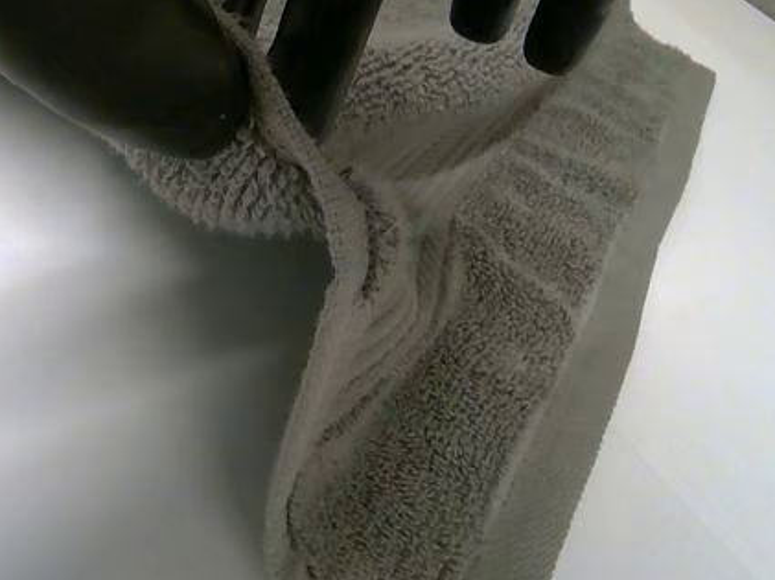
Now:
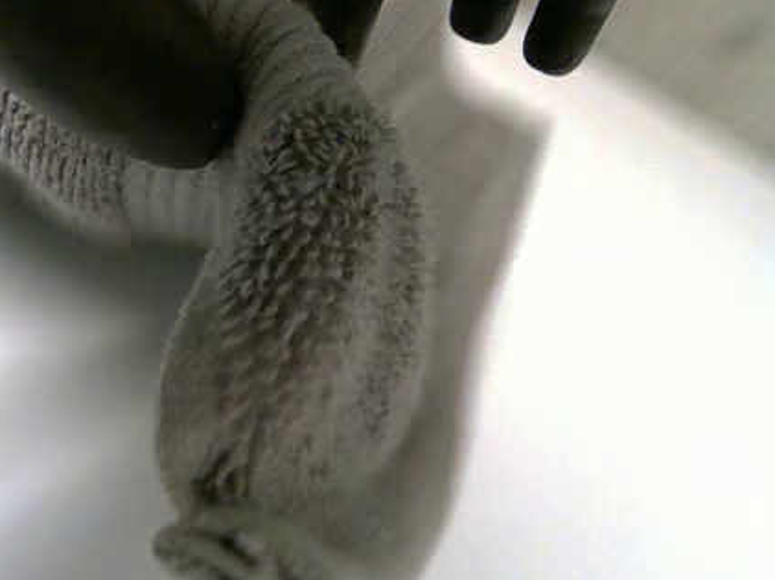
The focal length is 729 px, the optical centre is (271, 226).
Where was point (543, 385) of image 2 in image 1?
[715, 319]
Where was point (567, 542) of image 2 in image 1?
[728, 450]
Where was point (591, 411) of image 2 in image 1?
[760, 349]
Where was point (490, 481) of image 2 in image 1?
[659, 387]
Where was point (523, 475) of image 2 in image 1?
[690, 389]
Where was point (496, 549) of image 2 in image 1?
[661, 441]
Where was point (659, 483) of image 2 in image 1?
out of view
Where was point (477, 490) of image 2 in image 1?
[647, 392]
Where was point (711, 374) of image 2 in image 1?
out of view
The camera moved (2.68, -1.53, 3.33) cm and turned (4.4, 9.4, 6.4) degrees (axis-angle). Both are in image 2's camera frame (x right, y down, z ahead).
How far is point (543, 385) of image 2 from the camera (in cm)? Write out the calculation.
In image 1: (715, 319)
Lens distortion: small
With the camera's turn undone = (715, 319) rotated by (-4.4, -9.4, -6.4) degrees = (578, 326)
Disparity in y = 326 - 385 = -59 px
Pixels from centre = 326 - 226 = 100 px
Depth = (focal length * move down - pixels from centre * move ahead) / disparity = (729 * (-1.53) - 100 * 3.33) / (-59) = (-1115.37 - 333) / (-59) = -1448.37 / (-59) = 24.5 cm
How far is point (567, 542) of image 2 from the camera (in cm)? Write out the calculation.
In image 1: (728, 450)
Lens distortion: small
With the camera's turn undone = (728, 450) rotated by (-4.4, -9.4, -6.4) degrees = (607, 447)
Disparity in y = 447 - 542 = -95 px
Pixels from centre = 447 - 226 = 221 px
Depth = (focal length * move down - pixels from centre * move ahead) / disparity = (729 * (-1.53) - 221 * 3.33) / (-95) = (-1115.37 - 735.93) / (-95) = -1851.3 / (-95) = 19.5 cm
